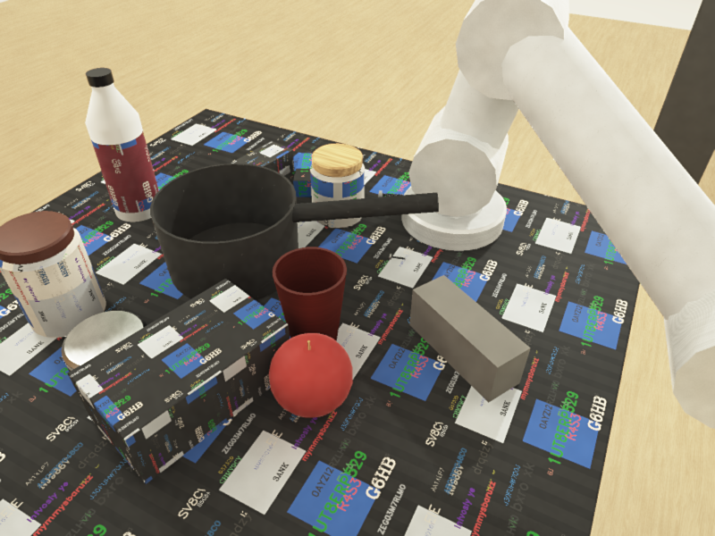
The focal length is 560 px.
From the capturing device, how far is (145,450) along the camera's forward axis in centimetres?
47.0

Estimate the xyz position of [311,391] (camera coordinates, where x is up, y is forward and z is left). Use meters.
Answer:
(-0.110, 0.498, 0.041)

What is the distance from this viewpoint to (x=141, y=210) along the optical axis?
78.2 cm

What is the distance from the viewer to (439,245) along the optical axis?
73.8 centimetres

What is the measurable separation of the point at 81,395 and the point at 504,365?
388 mm

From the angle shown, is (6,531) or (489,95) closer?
(6,531)

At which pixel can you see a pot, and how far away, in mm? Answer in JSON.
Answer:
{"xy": [242, 213], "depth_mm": 773}

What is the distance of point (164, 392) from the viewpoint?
0.480 m

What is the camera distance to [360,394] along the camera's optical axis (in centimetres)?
56.5

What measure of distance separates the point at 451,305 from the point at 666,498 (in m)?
1.164

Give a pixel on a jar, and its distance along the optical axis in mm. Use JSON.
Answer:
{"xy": [49, 272], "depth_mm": 562}

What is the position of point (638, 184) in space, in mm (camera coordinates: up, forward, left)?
(71, 475, -239)

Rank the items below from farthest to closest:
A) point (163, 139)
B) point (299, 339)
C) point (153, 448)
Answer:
point (163, 139) > point (299, 339) > point (153, 448)

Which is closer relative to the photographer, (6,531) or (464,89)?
(6,531)

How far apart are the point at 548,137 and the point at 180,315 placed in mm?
401

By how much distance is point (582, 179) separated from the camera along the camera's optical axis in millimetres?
516

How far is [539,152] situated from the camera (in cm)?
270.9

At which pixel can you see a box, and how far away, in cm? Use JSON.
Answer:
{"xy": [180, 376], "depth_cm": 49.3}

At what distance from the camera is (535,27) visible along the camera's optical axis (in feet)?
1.804

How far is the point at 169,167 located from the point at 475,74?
1.742 feet
